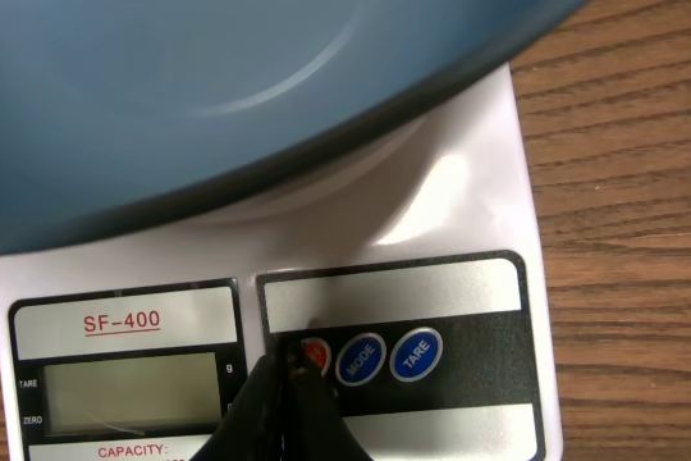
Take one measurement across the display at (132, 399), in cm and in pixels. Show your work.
Real size ≈ 2.1 cm
Endpoints: (129, 359), (135, 433)
Apparent size = √((135 − 129)² + (433 − 359)²) = 74 px
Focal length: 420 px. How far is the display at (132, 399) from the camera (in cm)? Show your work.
Distance from the camera = focal length × real size ÷ apparent size = 420 × 2.1 ÷ 74 = 11.9 cm
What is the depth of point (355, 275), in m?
0.109
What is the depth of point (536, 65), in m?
0.131
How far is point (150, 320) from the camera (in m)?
0.114
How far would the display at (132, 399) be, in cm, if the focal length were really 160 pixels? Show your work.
Distance from the camera = focal length × real size ÷ apparent size = 160 × 2.1 ÷ 74 = 4.5 cm
